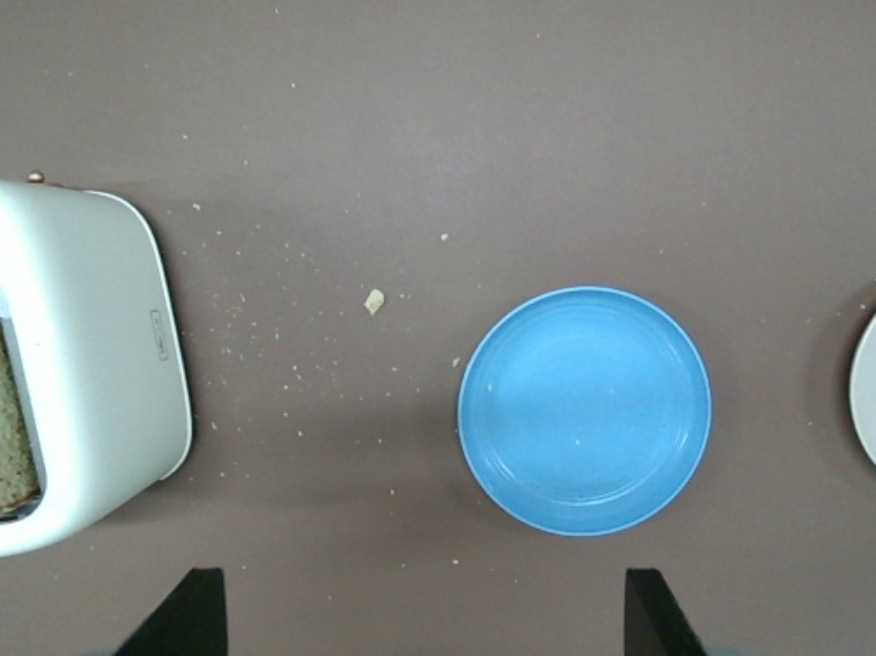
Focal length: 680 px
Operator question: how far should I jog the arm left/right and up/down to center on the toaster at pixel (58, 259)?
In its own frame, the gripper should go toward the toaster at pixel (58, 259) by 23.1 cm to the left and 8.2 cm up.
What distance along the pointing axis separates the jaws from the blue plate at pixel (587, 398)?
The approach depth from the fingertips to the blue plate at pixel (587, 398) is about 38.1 cm.
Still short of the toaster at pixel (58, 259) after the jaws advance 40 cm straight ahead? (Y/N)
N
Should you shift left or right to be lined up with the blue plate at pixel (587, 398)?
To bring the tool in line with the blue plate at pixel (587, 398), nudge it right.
